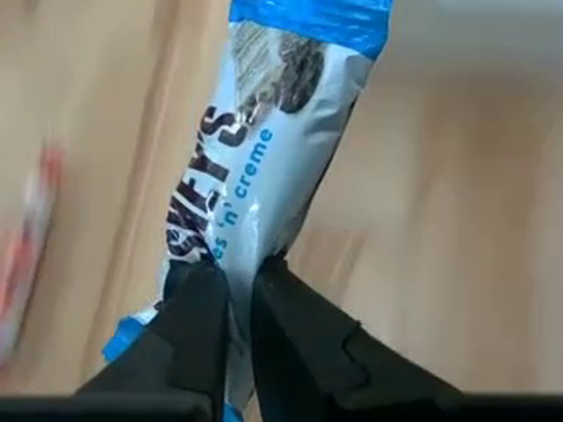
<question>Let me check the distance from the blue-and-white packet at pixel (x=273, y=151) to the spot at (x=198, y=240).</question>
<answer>21 millimetres</answer>
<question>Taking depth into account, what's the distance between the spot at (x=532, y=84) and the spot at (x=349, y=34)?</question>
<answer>142 millimetres</answer>
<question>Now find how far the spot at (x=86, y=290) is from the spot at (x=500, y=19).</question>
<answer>183 millimetres</answer>
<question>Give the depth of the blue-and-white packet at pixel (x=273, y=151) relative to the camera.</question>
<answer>96 millimetres</answer>
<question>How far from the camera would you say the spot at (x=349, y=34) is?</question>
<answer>94 millimetres</answer>
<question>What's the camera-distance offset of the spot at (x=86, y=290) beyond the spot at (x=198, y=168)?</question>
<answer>89 millimetres</answer>
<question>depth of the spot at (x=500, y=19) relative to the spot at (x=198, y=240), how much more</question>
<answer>116 millimetres</answer>
